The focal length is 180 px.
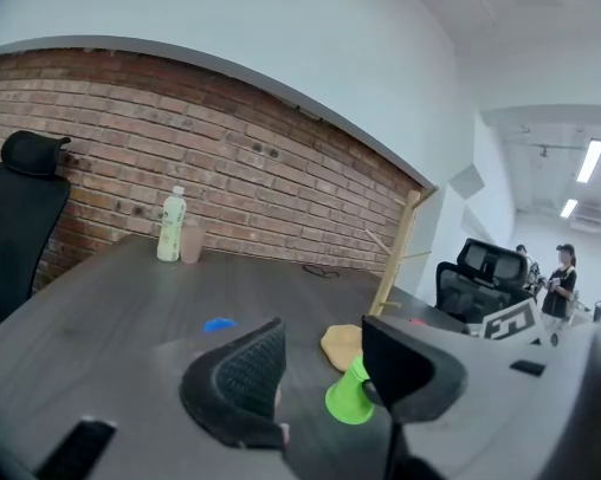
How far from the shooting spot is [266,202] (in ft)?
2.433

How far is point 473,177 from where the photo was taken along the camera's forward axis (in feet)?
2.840

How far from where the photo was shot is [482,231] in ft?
5.539

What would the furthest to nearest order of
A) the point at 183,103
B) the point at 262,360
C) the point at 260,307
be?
1. the point at 183,103
2. the point at 260,307
3. the point at 262,360

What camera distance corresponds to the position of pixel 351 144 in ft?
2.680

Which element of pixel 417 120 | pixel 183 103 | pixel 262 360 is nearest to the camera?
pixel 262 360

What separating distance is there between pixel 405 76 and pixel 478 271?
3.634 ft

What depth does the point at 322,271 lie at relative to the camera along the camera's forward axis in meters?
0.828

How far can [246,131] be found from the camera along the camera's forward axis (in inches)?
24.98

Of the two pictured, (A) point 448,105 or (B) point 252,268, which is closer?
(B) point 252,268

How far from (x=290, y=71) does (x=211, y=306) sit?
78.8 centimetres

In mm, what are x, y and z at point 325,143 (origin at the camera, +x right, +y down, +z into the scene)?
(114, -457, 766)

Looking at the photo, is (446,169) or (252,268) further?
(446,169)

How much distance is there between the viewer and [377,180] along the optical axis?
3.064 feet

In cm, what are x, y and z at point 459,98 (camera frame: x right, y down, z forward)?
(121.0, -109.3, 81.0)

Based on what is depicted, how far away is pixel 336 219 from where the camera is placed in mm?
890

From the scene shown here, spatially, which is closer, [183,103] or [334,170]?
[183,103]

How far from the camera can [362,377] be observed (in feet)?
0.616

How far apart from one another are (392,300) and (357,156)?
0.725 m

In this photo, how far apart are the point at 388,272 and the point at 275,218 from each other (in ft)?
1.850

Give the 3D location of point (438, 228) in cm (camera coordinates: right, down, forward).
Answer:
(91.8, -6.4, 98.7)

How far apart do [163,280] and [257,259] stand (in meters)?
0.400

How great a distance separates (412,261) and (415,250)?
0.289 feet
